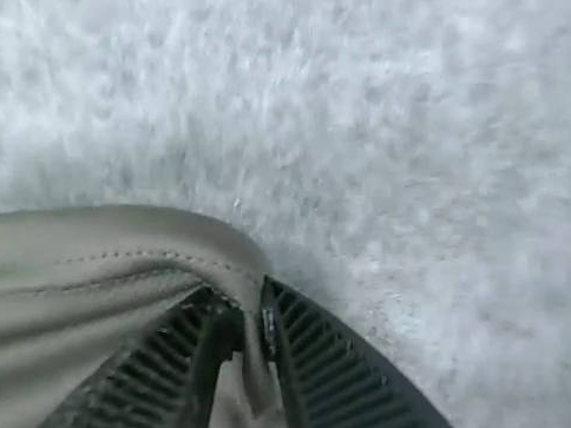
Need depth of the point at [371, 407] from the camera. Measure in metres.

0.091m

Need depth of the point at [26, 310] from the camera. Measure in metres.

0.142m

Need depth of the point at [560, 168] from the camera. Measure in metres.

0.150m

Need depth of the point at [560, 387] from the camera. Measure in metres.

0.164m

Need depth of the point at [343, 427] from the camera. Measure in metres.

0.087m

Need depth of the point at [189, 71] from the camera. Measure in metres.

0.148m

